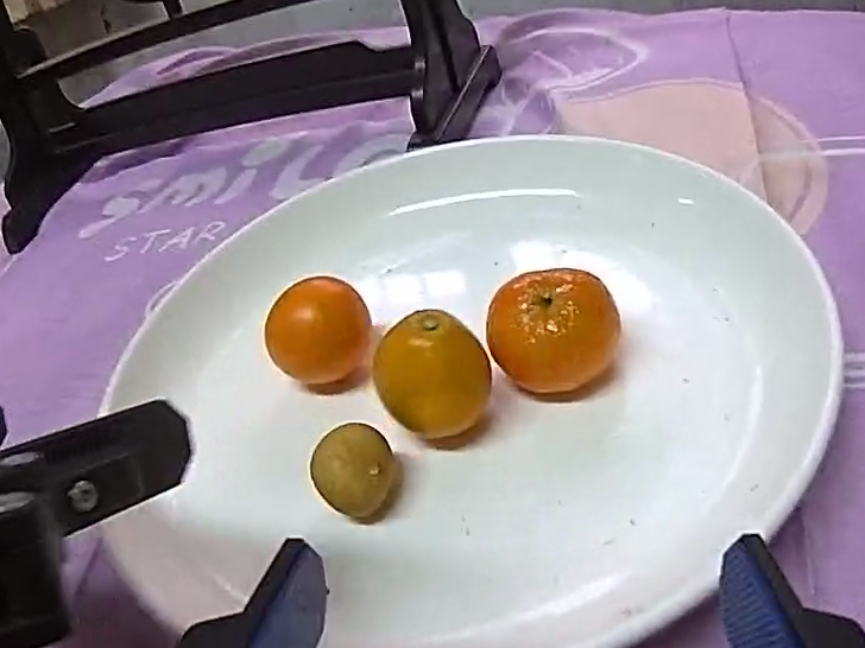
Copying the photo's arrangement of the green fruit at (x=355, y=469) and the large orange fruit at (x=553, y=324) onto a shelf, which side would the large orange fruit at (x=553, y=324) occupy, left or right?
right

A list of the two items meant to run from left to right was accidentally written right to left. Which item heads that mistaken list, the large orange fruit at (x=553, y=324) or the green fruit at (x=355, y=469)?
the large orange fruit

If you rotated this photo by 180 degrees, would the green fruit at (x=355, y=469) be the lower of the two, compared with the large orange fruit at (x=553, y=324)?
no

